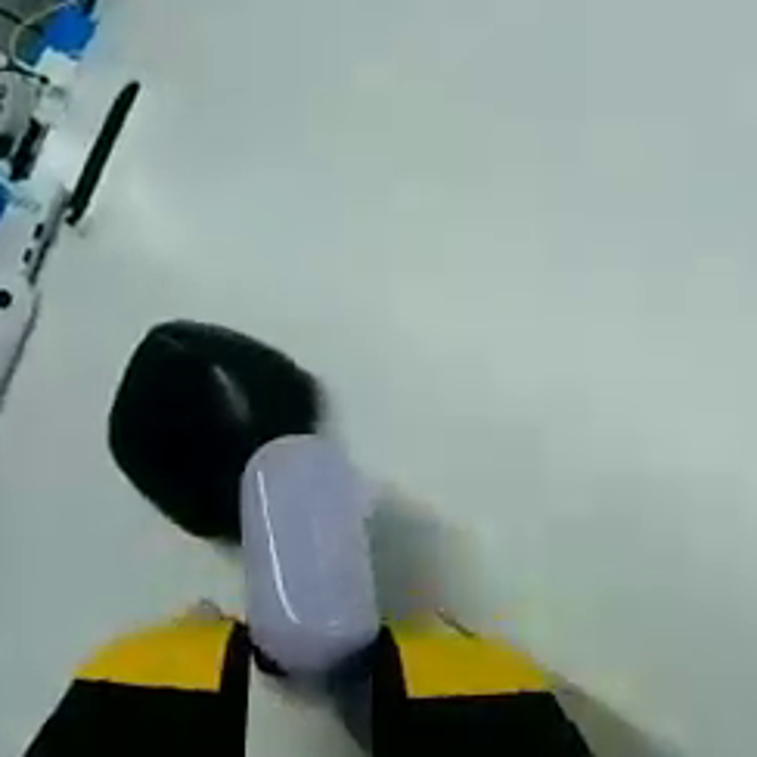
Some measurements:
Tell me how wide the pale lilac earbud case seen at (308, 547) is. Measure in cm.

2.3 cm.

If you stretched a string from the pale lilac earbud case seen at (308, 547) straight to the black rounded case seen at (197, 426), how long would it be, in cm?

6.4 cm.

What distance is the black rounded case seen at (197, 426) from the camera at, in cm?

16.4 cm.

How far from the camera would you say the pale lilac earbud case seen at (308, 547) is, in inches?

4.3 in.

